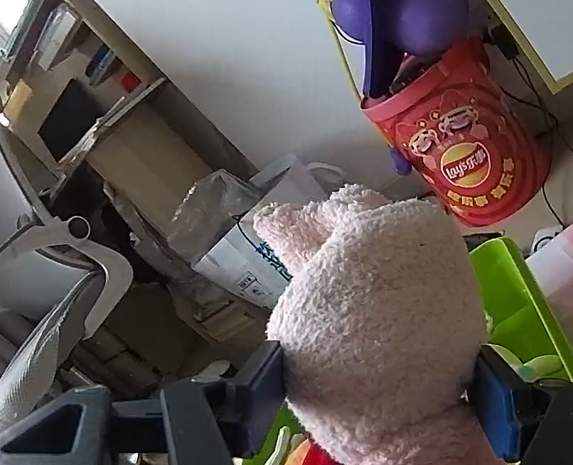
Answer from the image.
> How far does the camera sit from the surface at <370, 341>? No need to be exact. Use a full sentence.
The range from the camera to the surface at <370, 341> is 0.11 m.
> Distance of the surface at <63, 238> from the lens? No need to be exact. Use a full sentence.
The camera is separated from the surface at <63, 238> by 1.14 m.
> closer one? the surface at <387, 370> / the surface at <62, 225>
Use a full sentence.
Between the surface at <387, 370> and the surface at <62, 225>, the one closer to the camera is the surface at <387, 370>.
> Range to the surface at <104, 407>? No need to be exact. Use a full sentence.
The range from the camera to the surface at <104, 407> is 0.08 m.
> How do the surface at <511, 272> and the surface at <203, 150> compare, which is closer to the camera? Use a full sentence.
Measured from the camera, the closer of the surface at <511, 272> and the surface at <203, 150> is the surface at <511, 272>.
